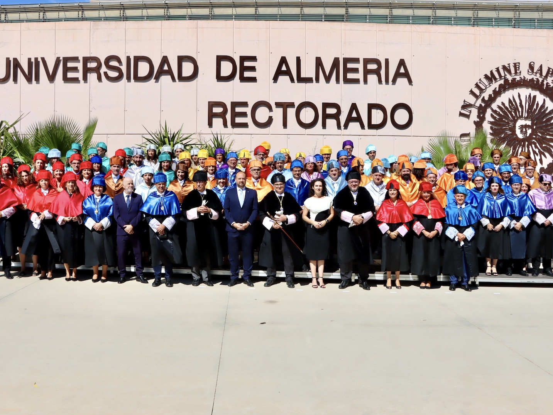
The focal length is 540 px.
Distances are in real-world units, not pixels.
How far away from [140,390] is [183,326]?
185 centimetres

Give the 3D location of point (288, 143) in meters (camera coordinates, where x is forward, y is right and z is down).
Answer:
(16.57, 0.36, -1.98)

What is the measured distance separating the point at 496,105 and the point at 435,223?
33.5 feet

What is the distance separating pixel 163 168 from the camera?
9.97 metres

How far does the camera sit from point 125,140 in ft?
53.6

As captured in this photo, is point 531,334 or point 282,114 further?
point 282,114

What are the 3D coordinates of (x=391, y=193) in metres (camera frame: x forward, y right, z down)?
(8.51, 1.80, -0.21)

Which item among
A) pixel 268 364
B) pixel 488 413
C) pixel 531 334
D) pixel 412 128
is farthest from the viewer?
pixel 412 128

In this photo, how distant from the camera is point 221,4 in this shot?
662 inches

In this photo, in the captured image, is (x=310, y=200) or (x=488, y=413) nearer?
(x=488, y=413)

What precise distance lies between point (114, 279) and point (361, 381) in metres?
5.50

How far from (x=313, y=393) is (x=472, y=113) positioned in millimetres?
14694

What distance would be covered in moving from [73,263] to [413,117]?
38.4 feet

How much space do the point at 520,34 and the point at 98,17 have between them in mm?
13368

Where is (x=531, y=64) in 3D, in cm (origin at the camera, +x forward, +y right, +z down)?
(1708, 794, -447)

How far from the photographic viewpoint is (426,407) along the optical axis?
3.97 meters

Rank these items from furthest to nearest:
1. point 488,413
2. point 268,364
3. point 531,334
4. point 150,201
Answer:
point 150,201 > point 531,334 > point 268,364 > point 488,413

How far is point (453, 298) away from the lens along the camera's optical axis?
7766 mm

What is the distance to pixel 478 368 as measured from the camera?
4.78 meters

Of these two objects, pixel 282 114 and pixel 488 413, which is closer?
pixel 488 413

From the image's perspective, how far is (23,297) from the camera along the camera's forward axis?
286 inches

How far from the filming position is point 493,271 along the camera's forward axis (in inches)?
357

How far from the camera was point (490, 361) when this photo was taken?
16.3 feet
